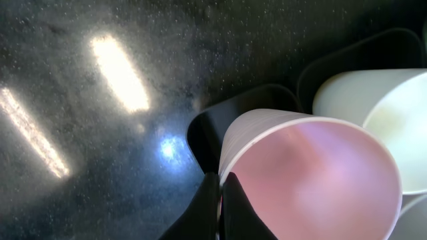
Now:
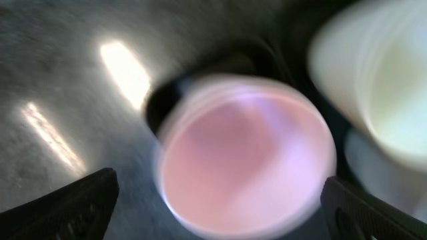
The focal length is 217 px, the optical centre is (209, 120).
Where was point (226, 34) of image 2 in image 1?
[254, 79]
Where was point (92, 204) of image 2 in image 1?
on the gripper
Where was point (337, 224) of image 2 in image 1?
on the gripper
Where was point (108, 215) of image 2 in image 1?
on the gripper
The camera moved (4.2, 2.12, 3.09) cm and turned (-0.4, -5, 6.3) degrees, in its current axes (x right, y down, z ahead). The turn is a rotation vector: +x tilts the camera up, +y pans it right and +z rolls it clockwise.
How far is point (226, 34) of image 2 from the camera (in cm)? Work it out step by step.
Match in image 1: (254, 79)
Lens distortion: small
With the camera's turn undone = (254, 79) rotated by (0.4, 5, -6.3) degrees = (269, 71)
Parallax in x = 269 - 226 = 43 px
Pixels from centre = 269 - 209 = 60 px
Depth = (focal length × move right - pixels from centre × move ahead) / parallax = (217 × 4.2 - 60 × 3.09) / 43 = (911.4 - 185.4) / 43 = 726 / 43 = 16.9 cm
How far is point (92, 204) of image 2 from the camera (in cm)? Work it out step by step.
Match in image 1: it moves with the camera, so can't triangulate
Depth ≈ 8.4 cm
